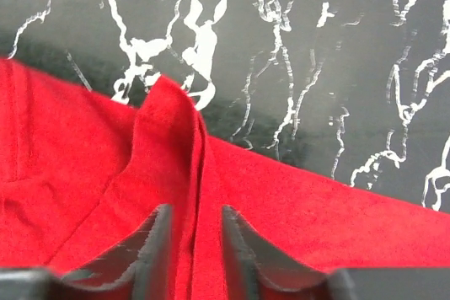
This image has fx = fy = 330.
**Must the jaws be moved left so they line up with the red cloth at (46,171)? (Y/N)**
Y

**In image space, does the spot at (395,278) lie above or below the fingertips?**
below

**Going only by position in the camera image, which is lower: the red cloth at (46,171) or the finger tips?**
the finger tips

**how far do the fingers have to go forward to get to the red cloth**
2.2 cm

